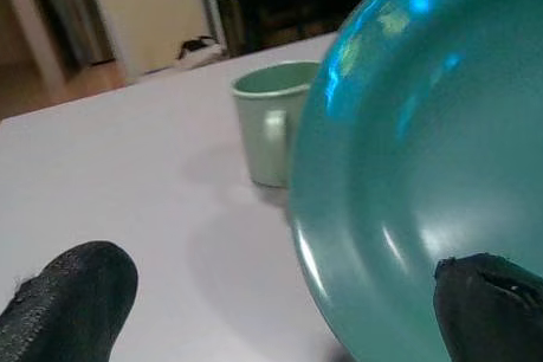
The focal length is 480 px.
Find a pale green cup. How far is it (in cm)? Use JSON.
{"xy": [275, 114], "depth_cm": 32.3}
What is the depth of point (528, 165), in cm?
19.2
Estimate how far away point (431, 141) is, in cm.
21.1
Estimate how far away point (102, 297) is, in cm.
8.5
